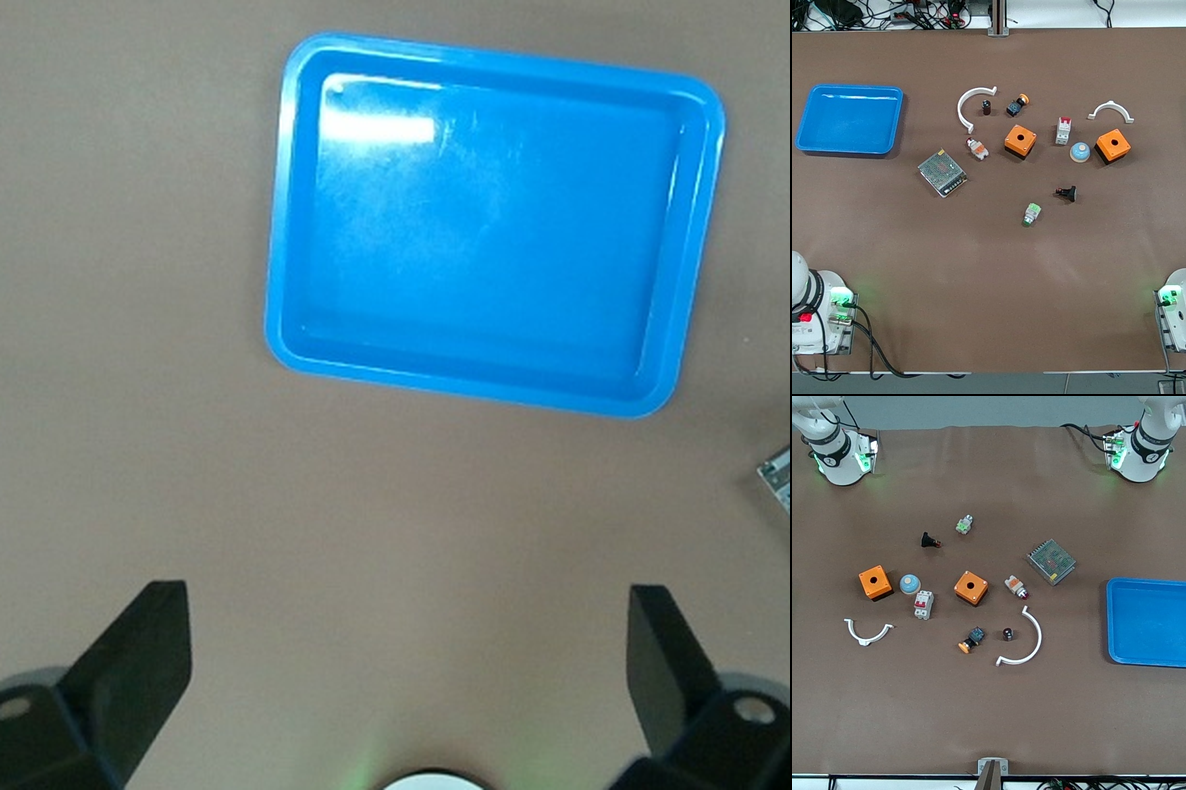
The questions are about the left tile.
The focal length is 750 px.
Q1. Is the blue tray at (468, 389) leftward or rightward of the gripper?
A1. right

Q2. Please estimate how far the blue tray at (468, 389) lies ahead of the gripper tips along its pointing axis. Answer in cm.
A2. 44.2 cm

